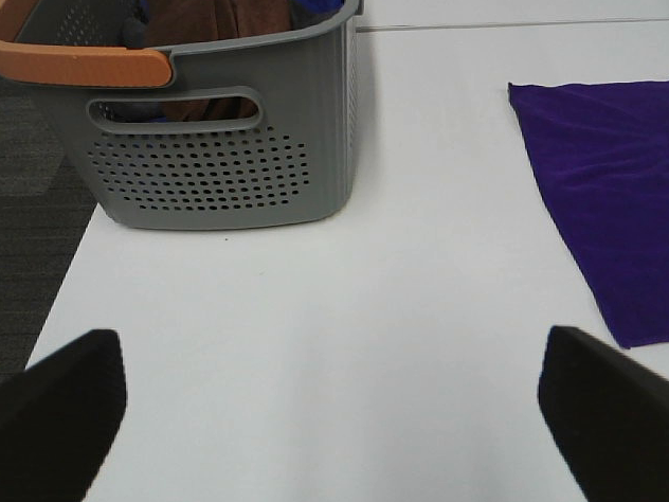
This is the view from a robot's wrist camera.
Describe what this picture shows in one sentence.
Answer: A grey plastic basket holding brown and blue fabric stands on a white table, with a dark purple-blue cloth lying flat to the right and two dark gripper fingers at the lower corners.
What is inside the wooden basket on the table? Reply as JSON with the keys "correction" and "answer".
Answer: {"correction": "The basket looks like plastic, not wood.", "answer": "Brown and blue fabric"}
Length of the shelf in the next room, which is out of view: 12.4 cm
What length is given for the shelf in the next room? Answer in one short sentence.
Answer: The shelf's length is given as 12.4 cm.
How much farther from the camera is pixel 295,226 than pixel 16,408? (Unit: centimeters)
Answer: 39.2 cm
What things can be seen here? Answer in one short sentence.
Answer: There is a laundry basket with cloth in it, a flat piece of cloth, a white table and two gripper fingers.
